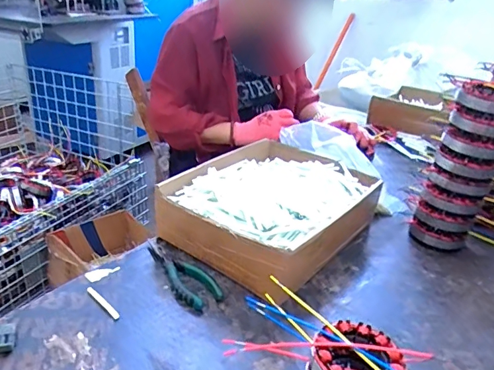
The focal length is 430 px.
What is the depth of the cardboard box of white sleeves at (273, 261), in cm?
70.1
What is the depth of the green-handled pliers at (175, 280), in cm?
60.5
